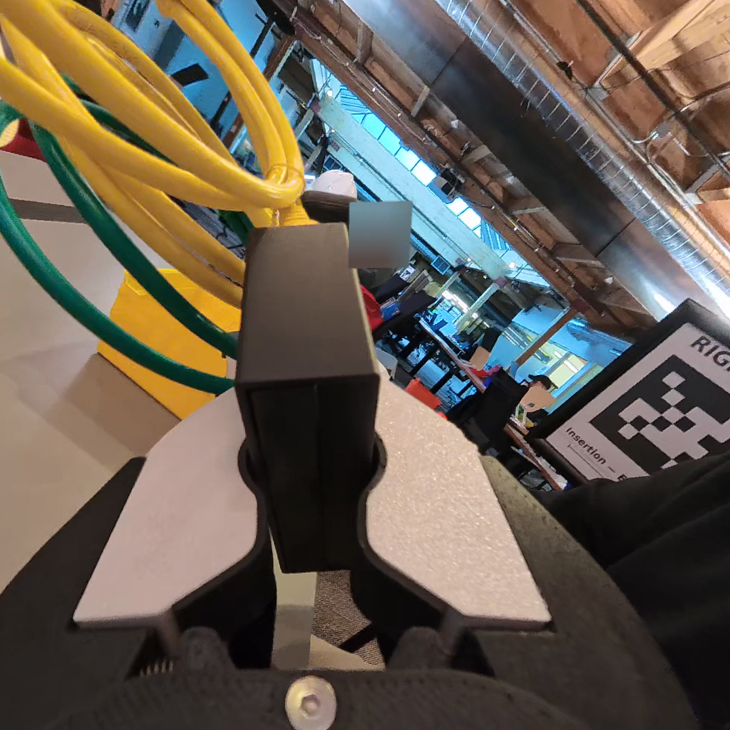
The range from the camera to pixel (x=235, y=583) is 0.062 m.
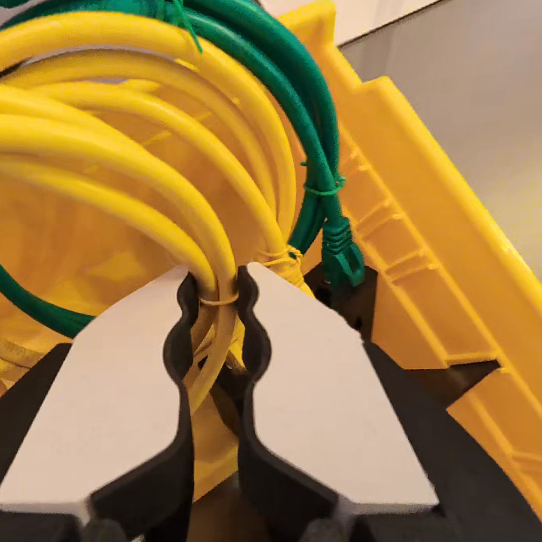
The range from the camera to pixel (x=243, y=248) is 0.149 m.
